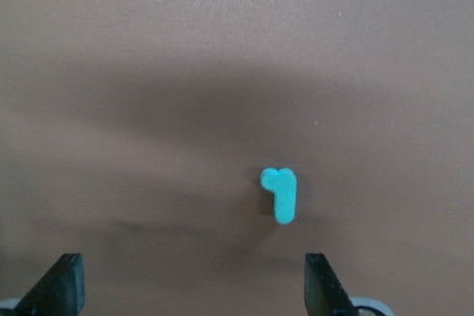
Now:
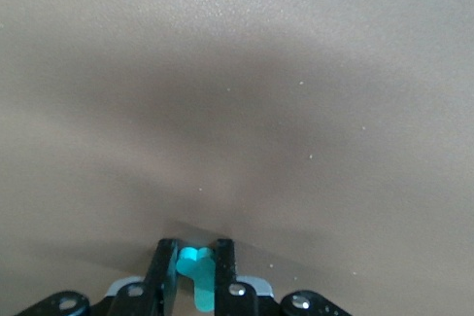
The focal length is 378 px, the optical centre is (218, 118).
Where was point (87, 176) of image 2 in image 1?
[148, 56]
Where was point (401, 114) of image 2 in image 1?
out of view
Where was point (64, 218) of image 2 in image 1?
[132, 98]
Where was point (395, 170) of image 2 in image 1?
[418, 16]
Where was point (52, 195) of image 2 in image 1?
[120, 79]
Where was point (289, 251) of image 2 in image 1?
[333, 105]
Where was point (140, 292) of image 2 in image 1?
on the gripper
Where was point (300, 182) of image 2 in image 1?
[334, 37]
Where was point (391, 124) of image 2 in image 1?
out of view
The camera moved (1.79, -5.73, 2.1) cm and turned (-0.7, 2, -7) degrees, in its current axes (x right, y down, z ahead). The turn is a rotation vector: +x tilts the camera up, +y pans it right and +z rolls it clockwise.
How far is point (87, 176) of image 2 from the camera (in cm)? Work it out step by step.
In image 1: (148, 56)
Lens distortion: small
Corrected for the turn = (148, 56) rotated by (0.7, -2, 7) degrees = (143, 42)
Shift in y = 42 - 176 = -134 px
Pixels from centre = 42 - 118 = -76 px
Depth = (focal length * move down - pixels from centre * move ahead) / shift = (378 * (-5.73) - (-76) * 2.1) / (-134) = (-2165.94 - (-159.6)) / (-134) = -2006.34 / (-134) = 15.0 cm
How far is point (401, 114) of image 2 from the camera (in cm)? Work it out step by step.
In image 1: out of view, so can't triangulate
Estimated depth: about 14.3 cm
